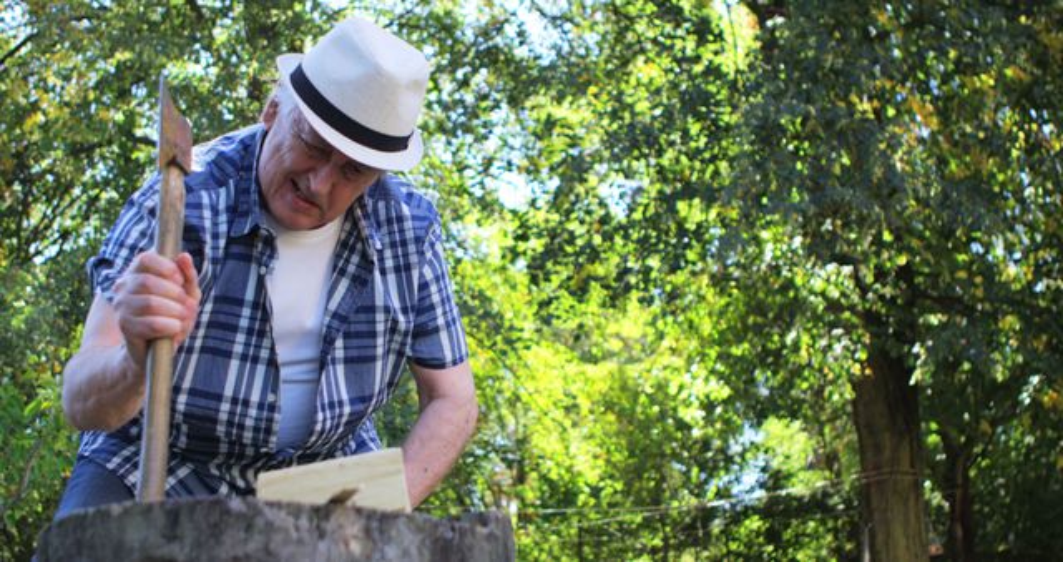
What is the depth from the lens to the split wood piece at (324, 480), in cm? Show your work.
Edge pixels: (256, 481), (407, 481)
Physical size across the view: about 24.9 cm
Apparent size = 407 - 256 = 151 px
Focal length: about 1540 px
Depth = focal length * physical size / apparent size = 1540 * 24.9 / 151 = 253.9 cm
